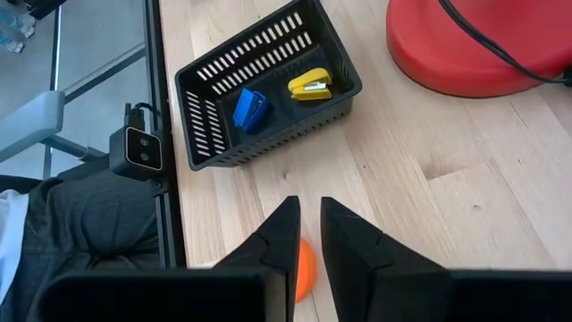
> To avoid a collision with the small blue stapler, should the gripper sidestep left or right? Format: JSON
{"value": "right"}
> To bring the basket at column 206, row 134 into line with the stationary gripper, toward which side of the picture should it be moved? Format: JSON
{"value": "right"}
